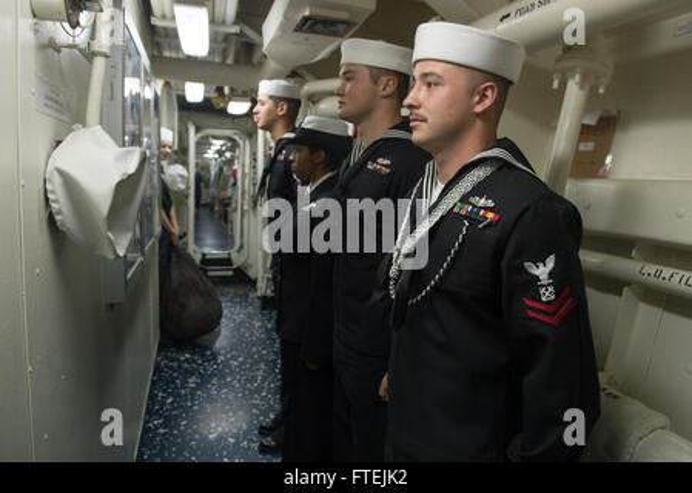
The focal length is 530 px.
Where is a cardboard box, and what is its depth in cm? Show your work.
Location: (594, 148)
Opposite edges: (583, 177), (608, 116)
Size in the image = sqrt((608 - 583)^2 + (177 - 116)^2) = 66 px
Real size ≈ 25.2 cm
Distance = focal length * real size / size in the image = 530 * 25.2 / 66 = 202.4 cm
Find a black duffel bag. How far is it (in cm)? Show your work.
Location: (188, 301)
Opposite edges: (181, 248), (191, 339)
Size in the image = sqrt((191 - 181)^2 + (339 - 248)^2) = 92 px
Real size ≈ 61.4 cm
Distance = focal length * real size / size in the image = 530 * 61.4 / 92 = 353.7 cm
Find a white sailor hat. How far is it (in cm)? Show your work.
Location: (469, 48)
Opposite edges: (416, 36), (523, 62)
Size in the image = sqrt((523 - 416)^2 + (62 - 36)^2) = 110 px
Real size ≈ 27.3 cm
Distance = focal length * real size / size in the image = 530 * 27.3 / 110 = 131.5 cm
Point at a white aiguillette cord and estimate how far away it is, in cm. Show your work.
Location: (433, 217)
Opposite edges: (390, 295), (489, 162)
Size in the image = sqrt((489 - 390)^2 + (295 - 162)^2) = 166 px
Real size ≈ 41.0 cm
Distance = focal length * real size / size in the image = 530 * 41.0 / 166 = 130.9 cm
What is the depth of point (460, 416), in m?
1.296
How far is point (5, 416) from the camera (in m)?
1.056
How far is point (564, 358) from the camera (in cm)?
116.2
